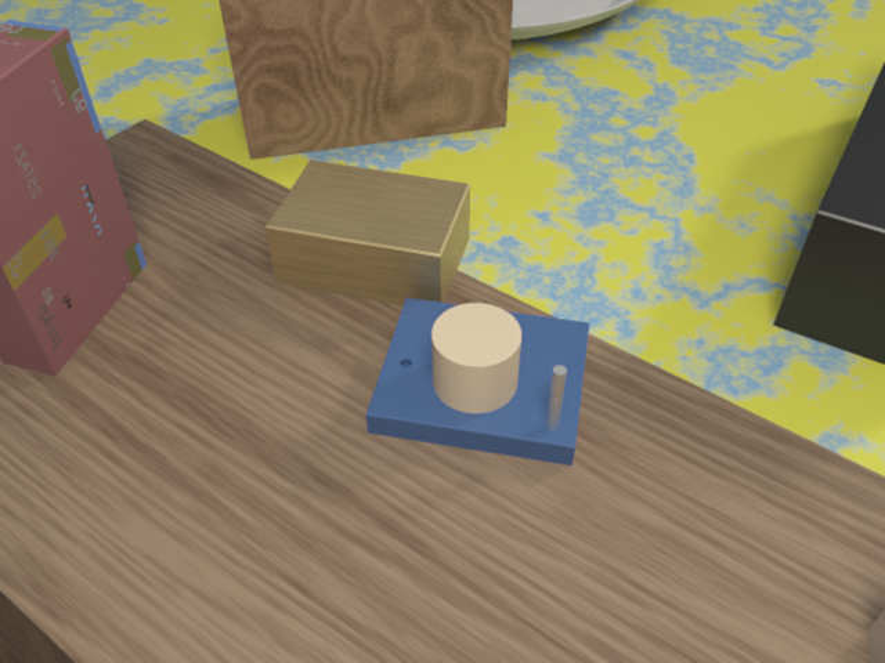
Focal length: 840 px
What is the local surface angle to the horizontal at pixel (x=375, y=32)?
90°

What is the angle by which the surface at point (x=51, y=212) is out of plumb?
0°

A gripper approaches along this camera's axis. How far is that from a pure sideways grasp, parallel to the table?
45°

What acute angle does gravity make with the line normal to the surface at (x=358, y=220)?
0°

